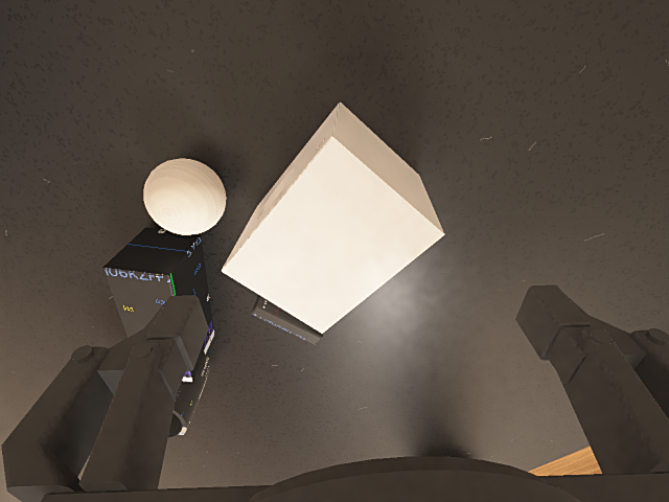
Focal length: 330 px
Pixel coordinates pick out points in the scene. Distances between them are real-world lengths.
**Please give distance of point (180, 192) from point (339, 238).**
8.8 centimetres

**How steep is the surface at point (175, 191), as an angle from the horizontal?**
35°

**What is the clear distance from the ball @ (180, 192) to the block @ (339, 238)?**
1.5 centimetres

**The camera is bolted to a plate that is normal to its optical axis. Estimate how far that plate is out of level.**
34°

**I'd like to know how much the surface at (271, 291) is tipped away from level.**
0°

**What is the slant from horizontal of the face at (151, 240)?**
90°

